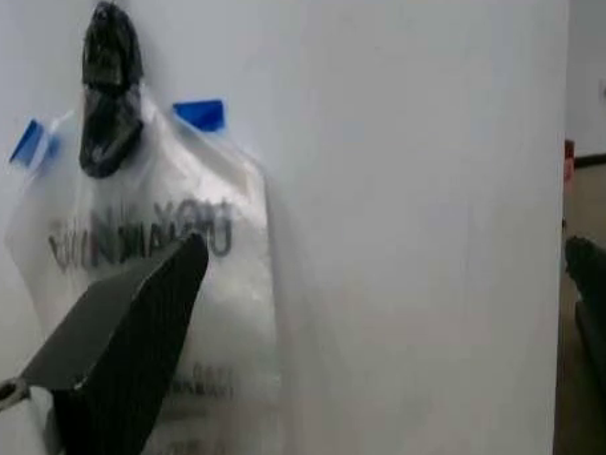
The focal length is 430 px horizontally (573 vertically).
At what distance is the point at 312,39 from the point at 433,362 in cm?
33.9

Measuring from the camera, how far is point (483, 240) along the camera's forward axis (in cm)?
52.5

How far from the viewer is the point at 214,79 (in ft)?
1.640

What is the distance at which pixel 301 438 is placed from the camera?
22.51 inches

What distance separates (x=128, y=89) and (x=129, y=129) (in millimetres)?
31

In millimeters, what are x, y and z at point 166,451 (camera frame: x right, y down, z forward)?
(-166, 207, 539)

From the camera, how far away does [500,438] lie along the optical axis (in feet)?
1.874

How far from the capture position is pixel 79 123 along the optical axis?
50.6cm

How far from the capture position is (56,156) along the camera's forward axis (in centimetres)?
51.5

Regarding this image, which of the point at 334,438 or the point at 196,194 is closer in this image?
the point at 196,194

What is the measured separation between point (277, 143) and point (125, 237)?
7.33 inches

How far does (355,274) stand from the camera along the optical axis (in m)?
0.535

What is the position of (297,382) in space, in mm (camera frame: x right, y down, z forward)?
(-6, 151, 559)

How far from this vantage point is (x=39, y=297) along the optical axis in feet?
1.745

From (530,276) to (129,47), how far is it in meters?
0.513

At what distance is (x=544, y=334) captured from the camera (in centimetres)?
54.5

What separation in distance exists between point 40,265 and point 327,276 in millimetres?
337

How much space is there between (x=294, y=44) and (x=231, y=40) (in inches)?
2.73

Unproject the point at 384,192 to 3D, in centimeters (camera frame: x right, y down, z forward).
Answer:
(10.0, -3.1, 51.7)
